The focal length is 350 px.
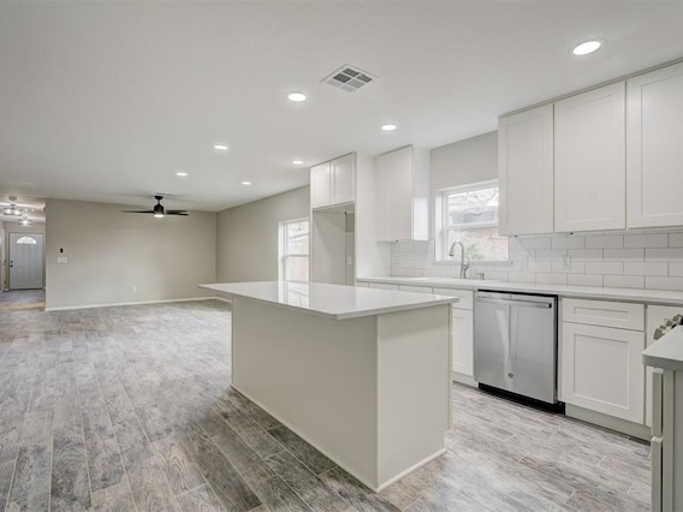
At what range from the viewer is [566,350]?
8.67ft

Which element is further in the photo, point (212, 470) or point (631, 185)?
point (631, 185)

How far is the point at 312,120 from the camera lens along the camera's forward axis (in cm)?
345

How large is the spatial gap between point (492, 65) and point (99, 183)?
6572 mm

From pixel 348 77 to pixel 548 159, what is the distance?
180 centimetres

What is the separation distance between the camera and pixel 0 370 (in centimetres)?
380

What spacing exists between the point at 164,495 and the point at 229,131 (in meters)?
3.22

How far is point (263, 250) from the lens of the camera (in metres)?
8.01

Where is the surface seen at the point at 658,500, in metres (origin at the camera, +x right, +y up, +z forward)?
(0.88, -0.68, 0.99)

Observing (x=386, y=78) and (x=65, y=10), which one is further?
(x=386, y=78)

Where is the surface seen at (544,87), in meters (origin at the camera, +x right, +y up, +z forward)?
(1.57, 1.31, 2.73)

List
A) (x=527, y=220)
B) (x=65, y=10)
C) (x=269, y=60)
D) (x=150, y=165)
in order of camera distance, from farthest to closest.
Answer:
1. (x=150, y=165)
2. (x=527, y=220)
3. (x=269, y=60)
4. (x=65, y=10)

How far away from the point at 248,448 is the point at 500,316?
2.20 meters

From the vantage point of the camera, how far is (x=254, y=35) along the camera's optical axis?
212cm

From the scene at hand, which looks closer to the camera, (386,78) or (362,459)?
(362,459)

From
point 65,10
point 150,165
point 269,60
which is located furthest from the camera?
point 150,165

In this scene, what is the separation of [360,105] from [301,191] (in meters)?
3.80

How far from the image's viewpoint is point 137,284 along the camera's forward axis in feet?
30.1

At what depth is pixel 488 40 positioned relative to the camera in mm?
2151

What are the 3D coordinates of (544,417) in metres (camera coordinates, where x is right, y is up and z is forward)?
(1.54, -1.23, 2.68)

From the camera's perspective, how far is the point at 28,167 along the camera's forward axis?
5138 millimetres

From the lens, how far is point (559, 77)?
8.47ft

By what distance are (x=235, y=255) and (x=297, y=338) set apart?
7.24 metres
